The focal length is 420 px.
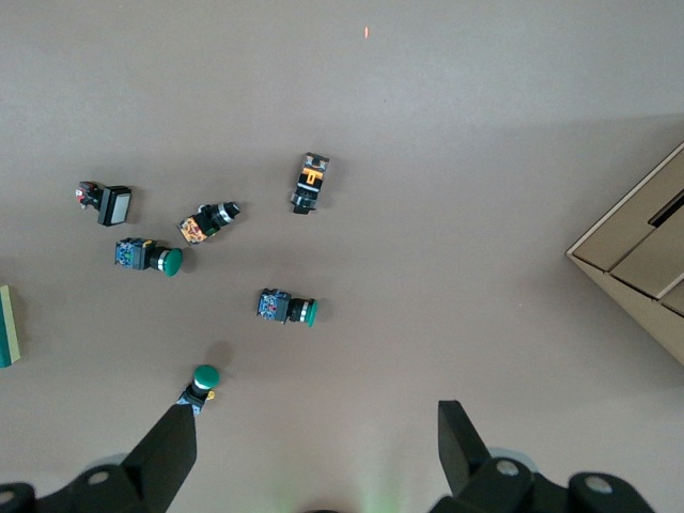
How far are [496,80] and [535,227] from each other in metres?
0.20

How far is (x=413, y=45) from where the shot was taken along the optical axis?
0.49 m

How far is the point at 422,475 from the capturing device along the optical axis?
674 mm

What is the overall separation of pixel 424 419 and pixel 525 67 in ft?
1.68

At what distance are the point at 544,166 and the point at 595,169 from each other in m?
0.07

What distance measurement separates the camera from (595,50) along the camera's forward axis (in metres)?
0.49

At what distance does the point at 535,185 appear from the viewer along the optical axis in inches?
21.02

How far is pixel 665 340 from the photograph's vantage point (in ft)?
1.75

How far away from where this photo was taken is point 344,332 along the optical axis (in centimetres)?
60.0

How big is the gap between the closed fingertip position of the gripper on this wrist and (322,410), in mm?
509

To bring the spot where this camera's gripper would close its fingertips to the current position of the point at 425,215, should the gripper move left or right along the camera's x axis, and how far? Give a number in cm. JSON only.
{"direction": "right", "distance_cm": 11.8}

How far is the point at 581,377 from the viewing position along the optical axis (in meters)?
0.62

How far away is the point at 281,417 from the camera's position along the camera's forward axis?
64.4 cm

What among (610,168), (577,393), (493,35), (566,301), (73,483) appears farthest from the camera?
(577,393)

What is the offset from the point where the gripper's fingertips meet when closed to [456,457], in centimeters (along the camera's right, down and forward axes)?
(4.4, 0.0, -4.1)

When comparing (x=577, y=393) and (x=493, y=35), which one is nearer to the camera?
(x=493, y=35)

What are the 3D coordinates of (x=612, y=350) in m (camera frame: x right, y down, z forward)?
(0.395, 0.135, 0.603)

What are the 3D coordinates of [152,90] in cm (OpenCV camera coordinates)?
(-23.7, -20.7, 50.5)

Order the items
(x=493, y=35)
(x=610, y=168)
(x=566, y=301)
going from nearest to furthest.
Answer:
(x=493, y=35)
(x=610, y=168)
(x=566, y=301)

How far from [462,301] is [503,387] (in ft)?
0.52

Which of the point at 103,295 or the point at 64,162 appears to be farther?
the point at 103,295

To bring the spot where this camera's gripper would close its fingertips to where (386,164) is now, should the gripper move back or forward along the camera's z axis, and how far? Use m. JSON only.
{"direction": "forward", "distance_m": 0.365}

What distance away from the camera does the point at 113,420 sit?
650 mm

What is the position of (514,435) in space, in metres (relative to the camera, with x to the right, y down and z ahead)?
(0.269, 0.281, 0.649)

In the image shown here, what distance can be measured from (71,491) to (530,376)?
2.086 ft

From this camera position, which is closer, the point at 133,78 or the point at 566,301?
the point at 133,78

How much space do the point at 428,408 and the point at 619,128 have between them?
18.34 inches
